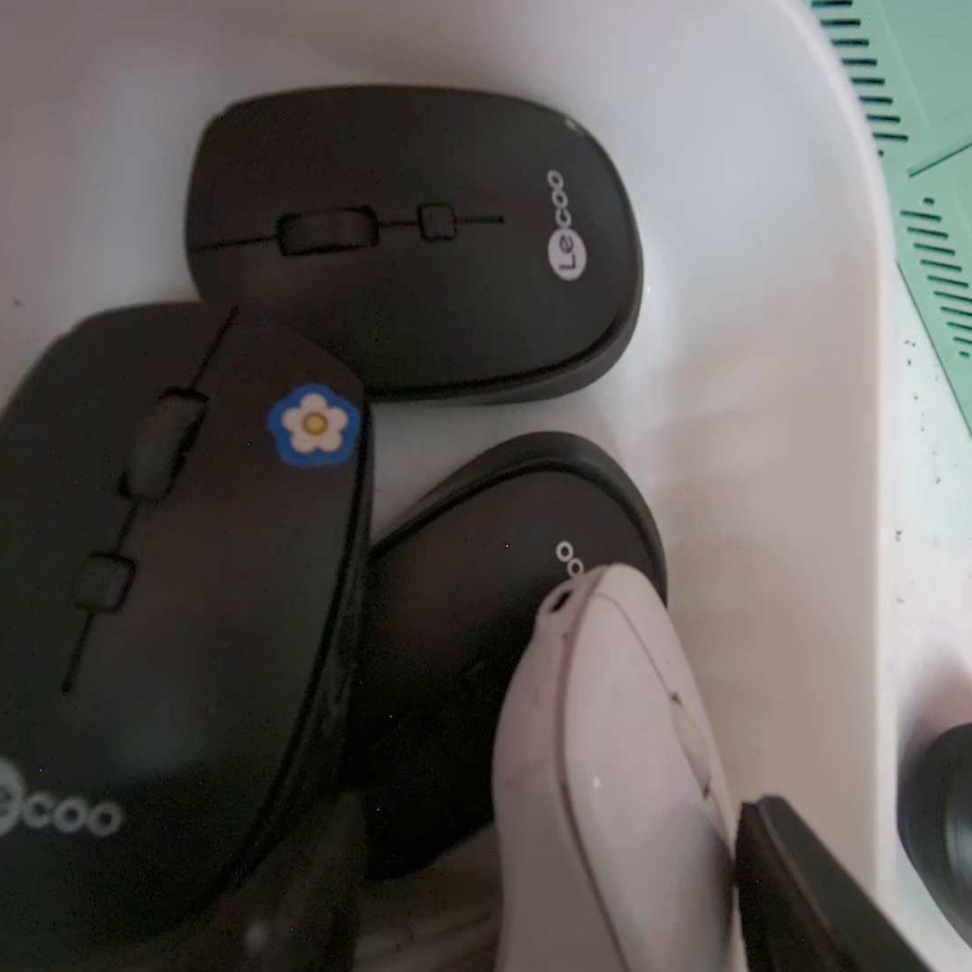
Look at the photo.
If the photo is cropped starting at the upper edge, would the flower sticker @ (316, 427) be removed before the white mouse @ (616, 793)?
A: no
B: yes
B
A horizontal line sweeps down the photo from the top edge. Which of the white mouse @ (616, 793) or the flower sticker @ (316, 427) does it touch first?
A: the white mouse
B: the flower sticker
B
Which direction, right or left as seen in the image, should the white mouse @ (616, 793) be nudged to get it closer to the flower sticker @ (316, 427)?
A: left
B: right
A
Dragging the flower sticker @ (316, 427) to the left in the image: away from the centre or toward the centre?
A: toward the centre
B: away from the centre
B
